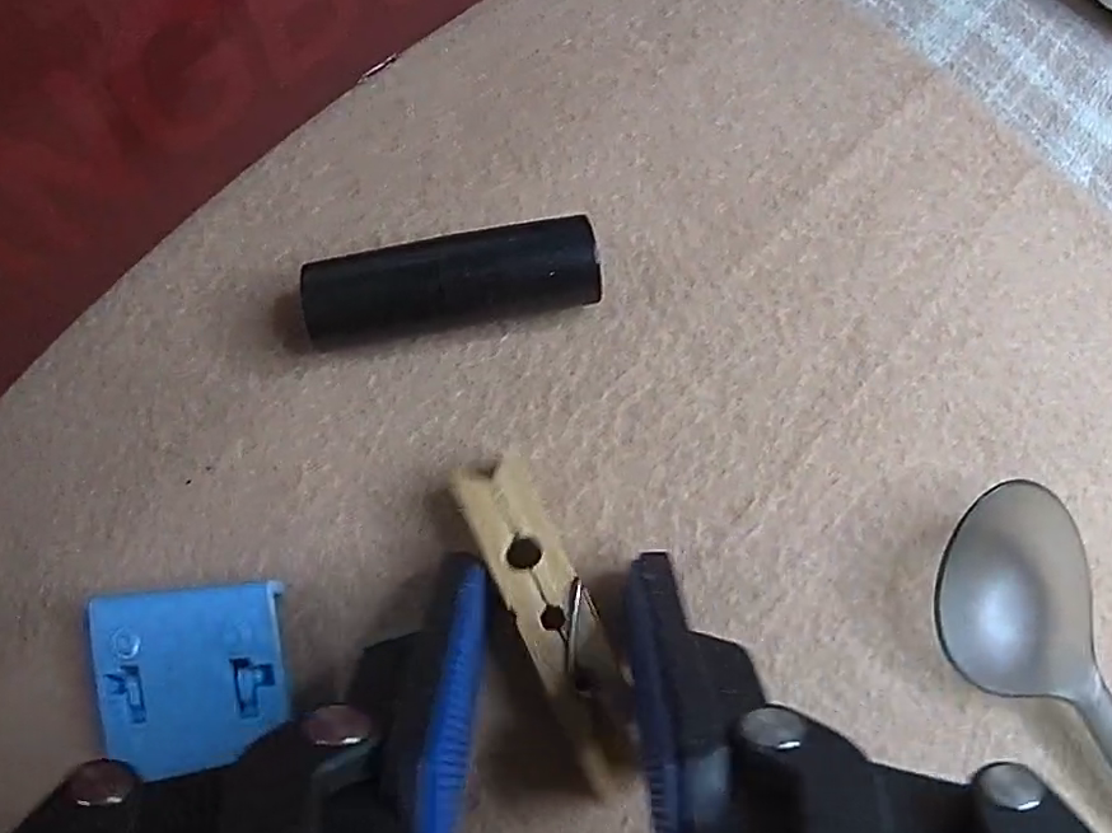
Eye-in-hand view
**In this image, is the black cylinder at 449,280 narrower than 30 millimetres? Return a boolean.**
True

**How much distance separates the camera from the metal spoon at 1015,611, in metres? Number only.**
0.12

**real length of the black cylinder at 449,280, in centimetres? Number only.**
5

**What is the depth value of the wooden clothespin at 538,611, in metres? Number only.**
0.12

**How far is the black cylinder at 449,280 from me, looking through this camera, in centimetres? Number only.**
13

